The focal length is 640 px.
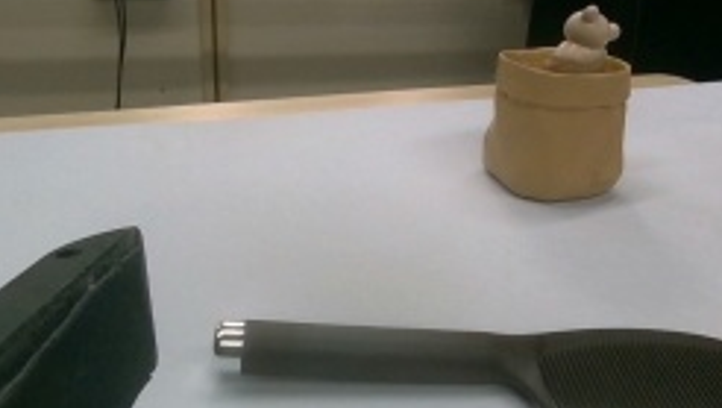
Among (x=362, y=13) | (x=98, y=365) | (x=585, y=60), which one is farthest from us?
(x=362, y=13)

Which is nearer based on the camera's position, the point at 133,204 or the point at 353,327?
the point at 353,327

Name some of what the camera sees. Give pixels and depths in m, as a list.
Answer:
- comb (494, 368): 0.229 m

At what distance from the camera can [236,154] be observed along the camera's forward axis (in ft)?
1.33

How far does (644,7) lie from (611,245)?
125.5 cm

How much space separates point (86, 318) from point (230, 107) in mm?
488

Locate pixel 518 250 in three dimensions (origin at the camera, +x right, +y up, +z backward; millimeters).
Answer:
(79, -24, -318)

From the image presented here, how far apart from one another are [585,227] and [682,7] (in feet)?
3.79

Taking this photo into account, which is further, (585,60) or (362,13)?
(362,13)

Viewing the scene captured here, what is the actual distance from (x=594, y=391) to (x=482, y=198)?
162mm

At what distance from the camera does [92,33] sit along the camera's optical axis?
4.416ft

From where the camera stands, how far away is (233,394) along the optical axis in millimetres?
219

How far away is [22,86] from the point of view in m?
1.33

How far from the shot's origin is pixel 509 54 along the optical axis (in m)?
0.38

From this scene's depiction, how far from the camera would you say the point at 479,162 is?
420 millimetres

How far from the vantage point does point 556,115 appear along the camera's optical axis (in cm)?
34.5

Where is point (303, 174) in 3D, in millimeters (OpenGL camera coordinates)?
(-34, 17, -382)

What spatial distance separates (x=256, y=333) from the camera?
8.89 inches
